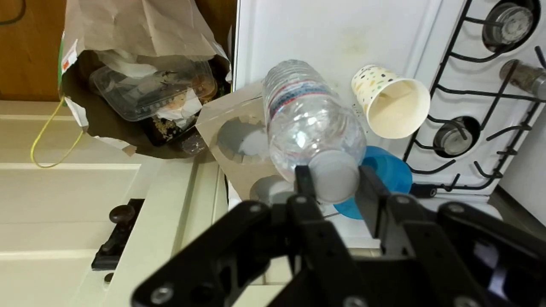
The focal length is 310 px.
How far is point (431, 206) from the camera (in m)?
0.694
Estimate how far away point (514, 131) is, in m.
0.650
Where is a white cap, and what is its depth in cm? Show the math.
Pixel: (332, 165)
Edges: (329, 150), (342, 201)
Apparent size = √((342 − 329)² + (201 − 150)²) = 53 px
True size ≈ 2.8 cm
Depth = focal length × true size / apparent size = 310 × 2.8 / 53 = 16.4 cm
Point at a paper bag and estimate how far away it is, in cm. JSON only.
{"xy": [156, 29], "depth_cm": 57.8}
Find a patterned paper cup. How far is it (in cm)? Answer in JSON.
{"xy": [393, 96], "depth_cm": 48.9}
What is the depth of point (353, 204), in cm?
46.4
